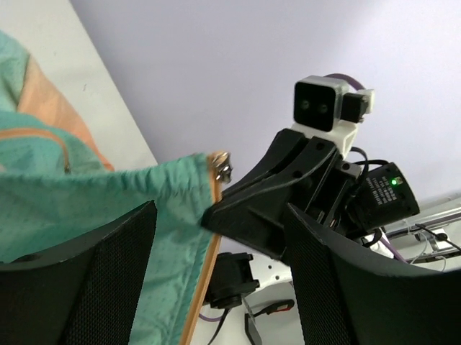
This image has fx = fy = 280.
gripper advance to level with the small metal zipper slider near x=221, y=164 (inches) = 0.9
